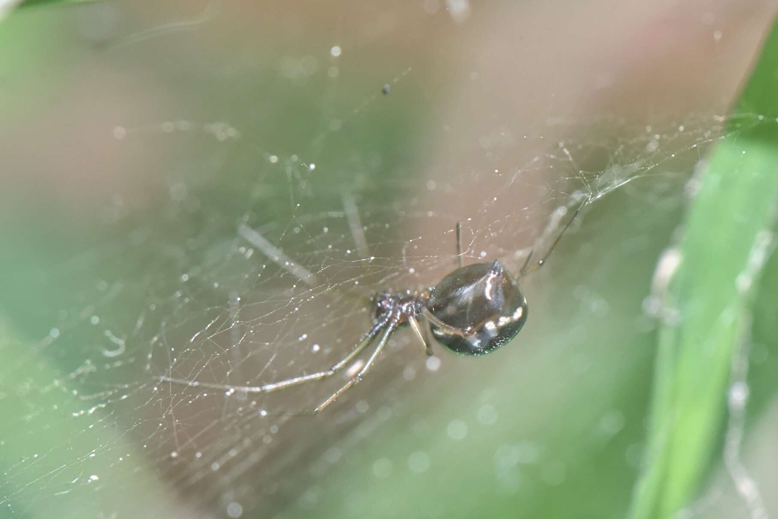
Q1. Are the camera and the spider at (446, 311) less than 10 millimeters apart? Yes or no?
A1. No

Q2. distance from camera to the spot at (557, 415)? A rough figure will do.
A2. The z-distance from the camera to the spot at (557, 415) is 28 millimeters.

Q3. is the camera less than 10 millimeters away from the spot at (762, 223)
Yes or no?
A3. No

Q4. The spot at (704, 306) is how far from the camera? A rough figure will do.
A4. The image puts the spot at (704, 306) at a depth of 24 millimeters.

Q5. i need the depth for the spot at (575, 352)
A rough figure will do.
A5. Along the camera's viewing axis, the spot at (575, 352) is 30 millimeters out.

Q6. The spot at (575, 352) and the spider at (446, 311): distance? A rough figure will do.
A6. The straight-line distance between the spot at (575, 352) and the spider at (446, 311) is 10 millimeters.

